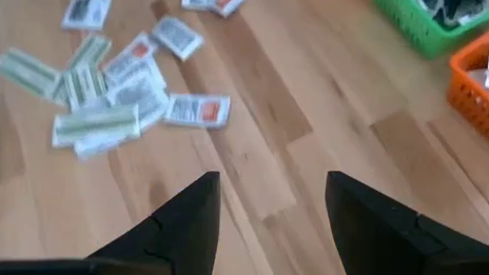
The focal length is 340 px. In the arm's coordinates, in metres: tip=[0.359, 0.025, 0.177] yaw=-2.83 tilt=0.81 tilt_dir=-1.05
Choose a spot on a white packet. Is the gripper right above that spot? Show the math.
White packet: pixel (87, 10)
Spot straight below the gripper: (306, 241)
Gap right in the picture ~ -0.240 m
Gap up in the picture ~ 0.269 m
Picture right, in the arm's axes = (cos(yaw), sin(yaw)) = (cos(-2.83), sin(-2.83)) = (-0.952, -0.307)
Picture up, in the arm's axes = (-sin(yaw), cos(yaw)) = (0.307, -0.952)
Move = gap right * picture right + gap up * picture up = -0.240 * (-0.952, -0.307) + 0.269 * (0.307, -0.952) = (0.311, -0.182) m
Goal = tip + move = (0.359, 0.025) + (0.311, -0.182) = (0.670, -0.157) m
Distance to move = sqrt(0.311**2 + (-0.182)**2) = 0.360 m
Lined up (within 0.02 m)? 0.360 >= 0.02, so no
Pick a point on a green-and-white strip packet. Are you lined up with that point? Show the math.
Green-and-white strip packet: pixel (111, 121)
Spot straight below the gripper: (306, 241)
Gap right in the picture ~ -0.183 m
Gap up in the picture ~ 0.115 m
Picture right, in the arm's axes = (cos(yaw), sin(yaw)) = (cos(-2.83), sin(-2.83)) = (-0.952, -0.307)
Picture up, in the arm's axes = (-sin(yaw), cos(yaw)) = (0.307, -0.952)
Move = gap right * picture right + gap up * picture up = -0.183 * (-0.952, -0.307) + 0.115 * (0.307, -0.952) = (0.210, -0.053) m
Goal = tip + move = (0.359, 0.025) + (0.210, -0.053) = (0.569, -0.028) m
Distance to move = sqrt(0.210**2 + (-0.053)**2) = 0.217 m
Lined up (within 0.02 m)? 0.217 >= 0.02, so no
